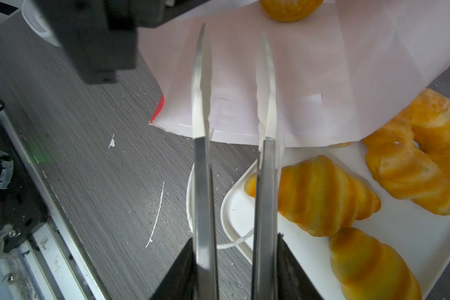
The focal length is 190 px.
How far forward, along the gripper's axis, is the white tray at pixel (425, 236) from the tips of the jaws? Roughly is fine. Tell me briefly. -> Approximately 8 cm.
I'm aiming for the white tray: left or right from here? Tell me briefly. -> Right for the white tray.
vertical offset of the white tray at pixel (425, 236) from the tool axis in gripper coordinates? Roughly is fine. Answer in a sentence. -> You'd move 10 cm down.
